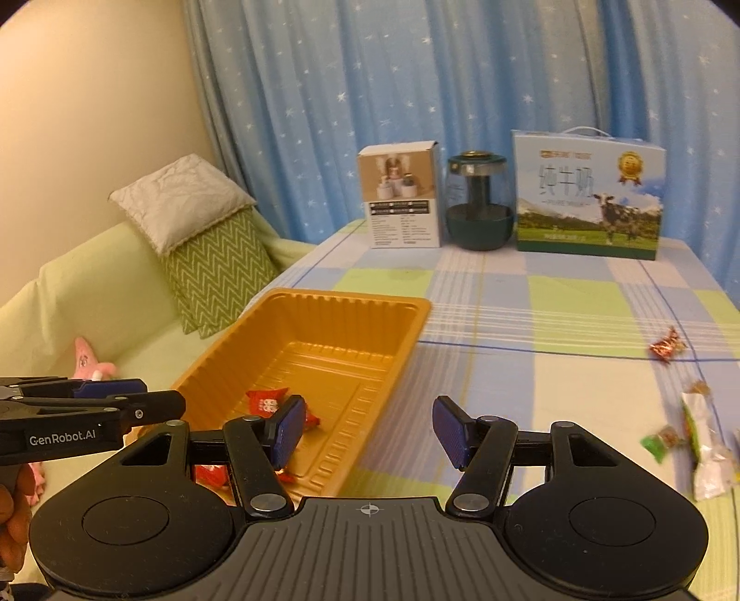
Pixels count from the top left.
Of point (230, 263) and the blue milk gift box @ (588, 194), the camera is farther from point (230, 263).
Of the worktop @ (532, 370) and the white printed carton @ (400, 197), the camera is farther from the white printed carton.
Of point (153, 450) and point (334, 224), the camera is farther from point (334, 224).
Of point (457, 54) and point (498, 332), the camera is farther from point (457, 54).
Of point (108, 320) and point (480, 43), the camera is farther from point (108, 320).
